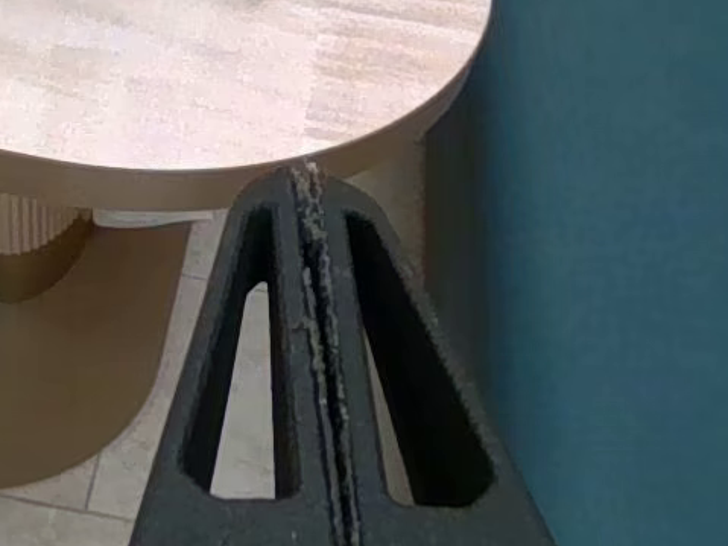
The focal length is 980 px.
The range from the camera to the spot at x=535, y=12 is 91.8 centimeters.
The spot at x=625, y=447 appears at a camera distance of 65.1 centimeters.
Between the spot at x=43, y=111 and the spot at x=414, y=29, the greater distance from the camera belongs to the spot at x=414, y=29.
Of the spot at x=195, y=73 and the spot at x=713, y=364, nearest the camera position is the spot at x=195, y=73.
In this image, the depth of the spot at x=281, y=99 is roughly 33.0 centimeters.
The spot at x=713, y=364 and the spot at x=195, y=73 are 49.9 centimeters apart.
